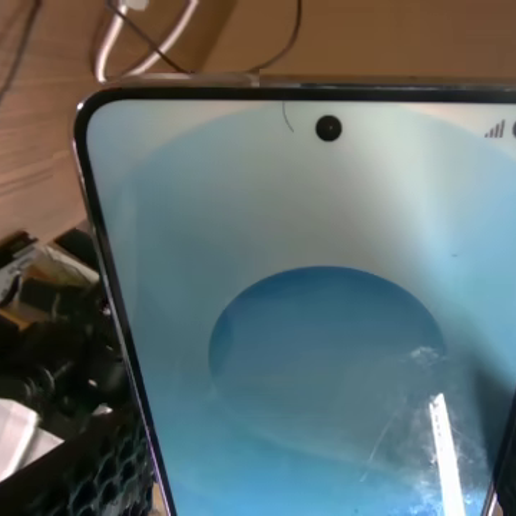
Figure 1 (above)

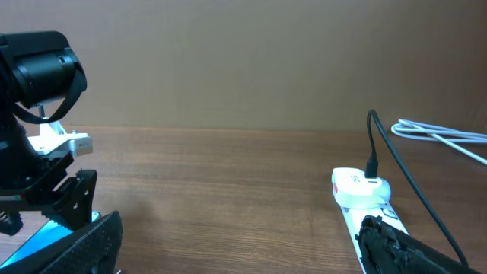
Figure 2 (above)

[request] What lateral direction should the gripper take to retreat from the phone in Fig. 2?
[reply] right
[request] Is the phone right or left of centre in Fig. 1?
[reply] right
